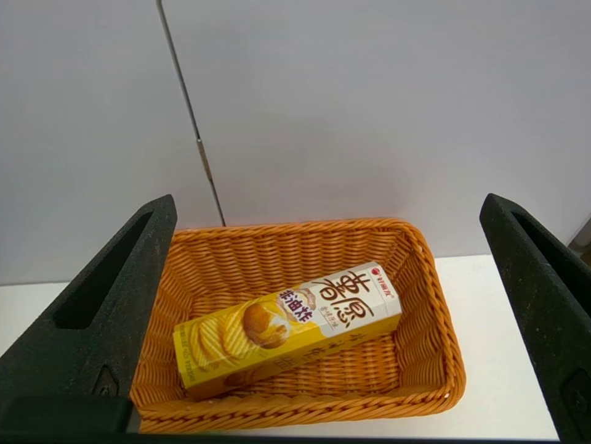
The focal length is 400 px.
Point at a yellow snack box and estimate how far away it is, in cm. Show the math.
Pixel: (312, 319)
Edge pixels: (178, 365), (395, 293)
Size in the image = sqrt((395 - 178)**2 + (365 - 293)**2) = 229 px
Physical size ~ 21.4 cm
Distance from the camera = focal length * physical size / size in the image = 400 * 21.4 / 229 = 37.4 cm
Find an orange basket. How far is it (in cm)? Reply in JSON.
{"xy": [394, 378], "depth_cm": 40.3}
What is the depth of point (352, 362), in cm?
41.8
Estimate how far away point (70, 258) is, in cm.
46.8
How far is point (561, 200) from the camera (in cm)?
44.3
